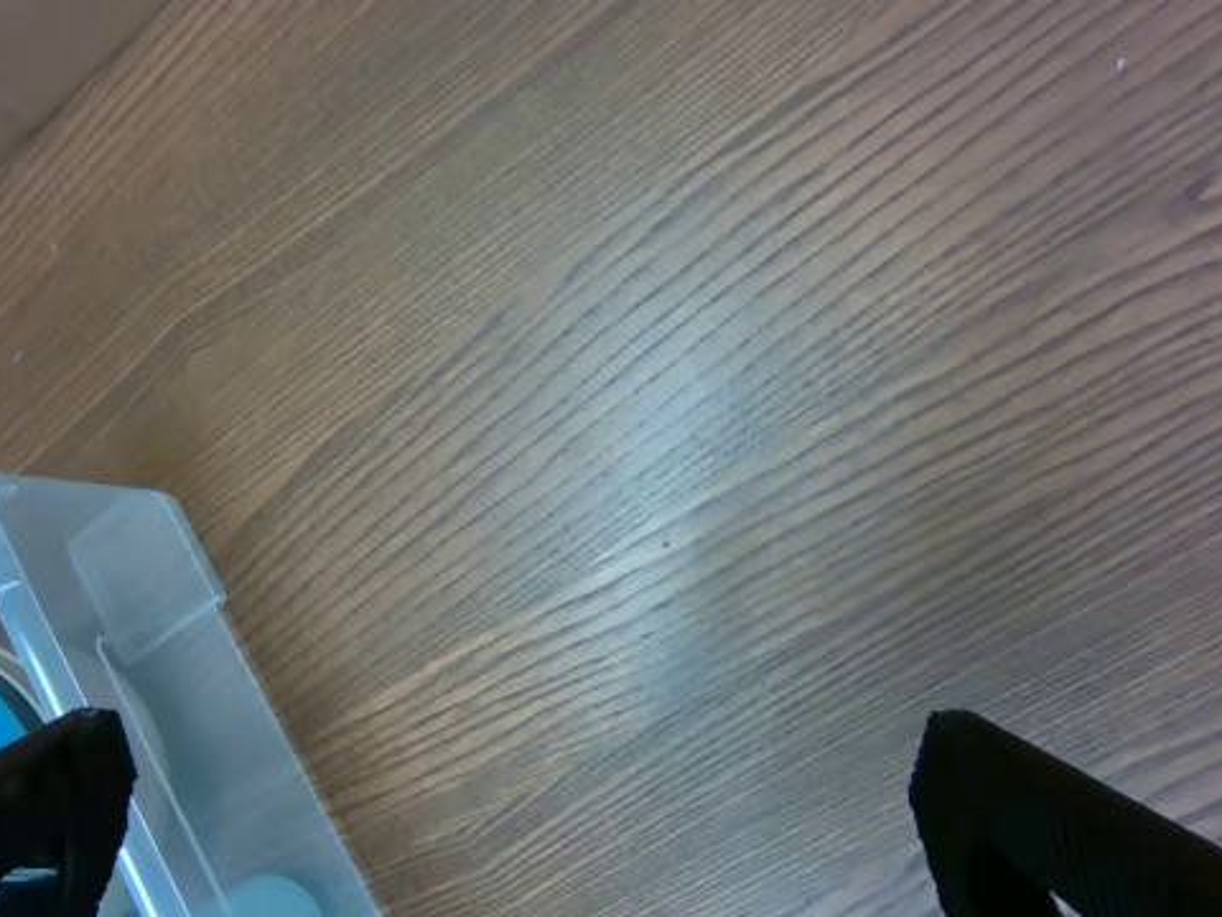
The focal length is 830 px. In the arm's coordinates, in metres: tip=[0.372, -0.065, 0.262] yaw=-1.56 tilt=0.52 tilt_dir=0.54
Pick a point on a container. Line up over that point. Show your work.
Container: at (3, 561)
Spot straight below the gripper: (689, 545)
Error right in the picture ≈ -0.239 m
Error up in the picture ≈ -0.002 m
Picture right, in the arm's axes = (cos(yaw), sin(yaw)) = (cos(-1.56), sin(-1.56)) = (0.011, -1.000)
Picture up, in the arm's axes = (-sin(yaw), cos(yaw)) = (1.000, 0.011)
Move = error right × picture right + error up × picture up = -0.239 × (0.011, -1.000) + (-0.002) × (1.000, 0.011) = (-0.005, 0.239) m
New position = tip + move = (0.372, -0.065) + (-0.005, 0.239) = (0.367, 0.174) m
Distance to move = √((-0.005)² + 0.239²) = 0.239 m
Lined up before the move (within 0.02 m)? 0.239 ≥ 0.02, so no
